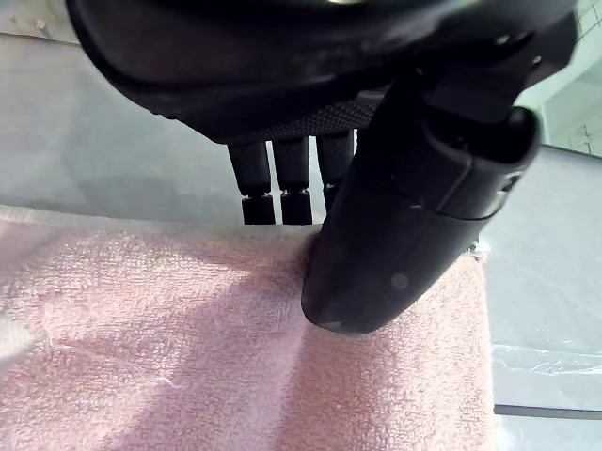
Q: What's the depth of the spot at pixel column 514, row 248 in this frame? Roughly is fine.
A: 26 centimeters
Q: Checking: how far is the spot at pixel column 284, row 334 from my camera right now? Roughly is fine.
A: 10 centimeters
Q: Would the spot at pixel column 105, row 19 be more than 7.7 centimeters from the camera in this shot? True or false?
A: false
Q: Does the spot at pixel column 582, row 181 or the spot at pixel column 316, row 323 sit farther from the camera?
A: the spot at pixel column 582, row 181
